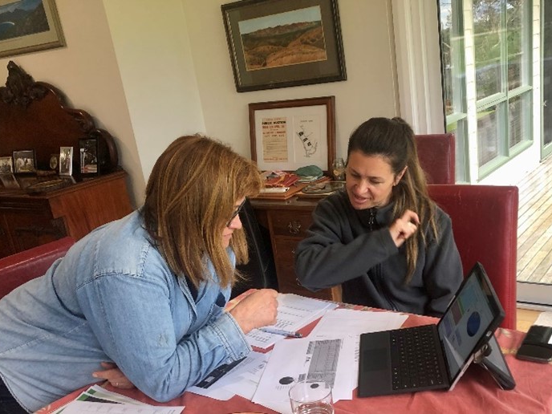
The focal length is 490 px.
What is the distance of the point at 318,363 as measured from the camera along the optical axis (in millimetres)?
1062

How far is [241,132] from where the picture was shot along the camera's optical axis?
3026 millimetres

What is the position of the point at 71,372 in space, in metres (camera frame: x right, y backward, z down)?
(-0.46, -1.12, 0.38)

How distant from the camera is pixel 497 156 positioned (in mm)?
2998

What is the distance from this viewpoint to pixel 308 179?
2.63 m

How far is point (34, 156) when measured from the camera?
10.5 ft

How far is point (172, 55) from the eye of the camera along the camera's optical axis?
9.55 feet

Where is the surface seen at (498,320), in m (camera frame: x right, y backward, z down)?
(0.36, -0.80, 0.18)

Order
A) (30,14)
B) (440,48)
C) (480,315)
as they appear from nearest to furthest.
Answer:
(480,315)
(440,48)
(30,14)

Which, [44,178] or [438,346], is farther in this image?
[44,178]

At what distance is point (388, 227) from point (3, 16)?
276 cm

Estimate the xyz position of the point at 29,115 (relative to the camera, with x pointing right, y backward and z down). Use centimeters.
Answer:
(-156, -311, -58)

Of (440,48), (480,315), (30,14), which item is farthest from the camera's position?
(30,14)

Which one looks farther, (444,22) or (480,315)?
(444,22)

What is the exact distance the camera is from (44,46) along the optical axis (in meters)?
2.86

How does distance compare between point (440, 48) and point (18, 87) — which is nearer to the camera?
point (440, 48)

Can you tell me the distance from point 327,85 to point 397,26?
0.47m

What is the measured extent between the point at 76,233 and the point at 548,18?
104 inches

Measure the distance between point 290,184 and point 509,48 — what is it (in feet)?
4.63

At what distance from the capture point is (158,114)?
286 centimetres

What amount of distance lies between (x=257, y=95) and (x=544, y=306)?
1.89 meters

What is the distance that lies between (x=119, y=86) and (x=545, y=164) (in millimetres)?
2409

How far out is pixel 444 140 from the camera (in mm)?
2025
